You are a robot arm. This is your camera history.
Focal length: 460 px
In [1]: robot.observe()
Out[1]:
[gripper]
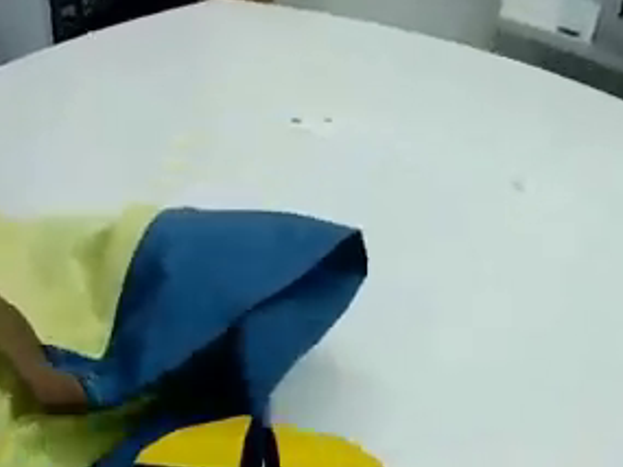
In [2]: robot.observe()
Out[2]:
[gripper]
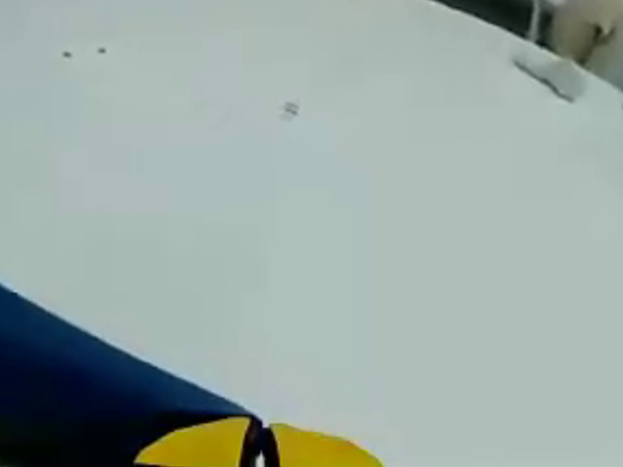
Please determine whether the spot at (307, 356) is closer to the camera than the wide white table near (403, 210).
Yes

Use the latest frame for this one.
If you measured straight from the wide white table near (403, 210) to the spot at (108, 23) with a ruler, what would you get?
38.2 centimetres

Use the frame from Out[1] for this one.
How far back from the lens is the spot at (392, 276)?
29.0 centimetres

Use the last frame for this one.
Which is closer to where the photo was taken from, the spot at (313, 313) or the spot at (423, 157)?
The spot at (313, 313)

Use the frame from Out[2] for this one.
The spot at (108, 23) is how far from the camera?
44.5 centimetres

